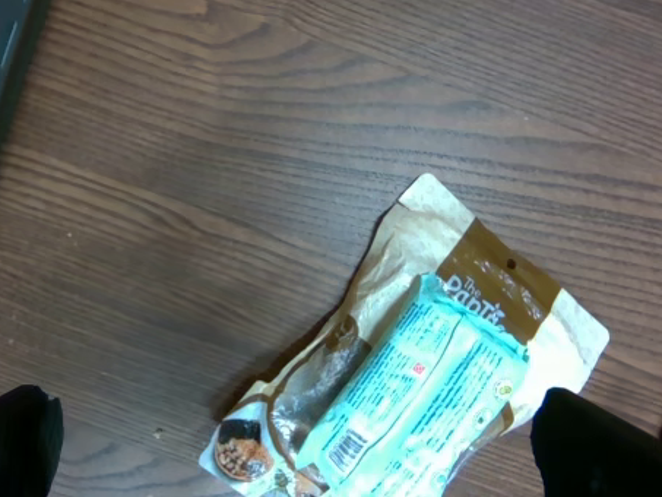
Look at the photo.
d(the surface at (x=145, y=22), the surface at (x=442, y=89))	18.9cm.
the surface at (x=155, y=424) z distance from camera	29.6cm.
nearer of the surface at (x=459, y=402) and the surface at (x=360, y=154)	The surface at (x=459, y=402).
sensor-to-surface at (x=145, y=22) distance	28.0cm.
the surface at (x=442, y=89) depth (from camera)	30.4cm.
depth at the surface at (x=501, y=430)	29.7cm.
